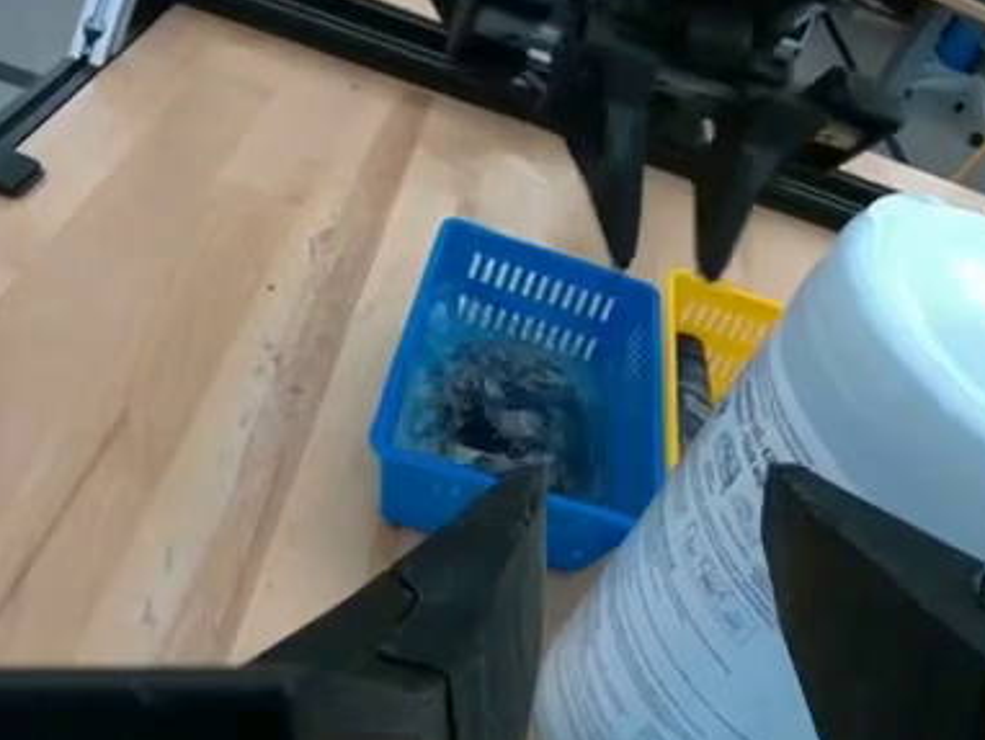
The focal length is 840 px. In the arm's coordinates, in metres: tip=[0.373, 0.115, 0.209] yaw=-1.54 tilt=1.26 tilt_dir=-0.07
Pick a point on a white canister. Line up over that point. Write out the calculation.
White canister: pixel (955, 480)
Where the gripper would land: below the image
Offset right in the image ≈ 0.067 m
Offset up in the image ≈ 0.031 m
Image right, in the arm's axes = (cos(yaw), sin(yaw)) = (cos(-1.54), sin(-1.54)) = (0.031, -1.000)
Image up, in the arm's axes = (-sin(yaw), cos(yaw)) = (1.000, 0.031)
Move = offset right × image right + offset up × image up = 0.067 × (0.031, -1.000) + 0.031 × (1.000, 0.031) = (0.033, -0.066) m
Target = tip + move = (0.373, 0.115) + (0.033, -0.066) = (0.406, 0.049) m
Length of the move = √(0.033² + (-0.066)²) = 0.074 m
Lined up before moving (within 0.02 m)? 0.074 ≥ 0.02, so no
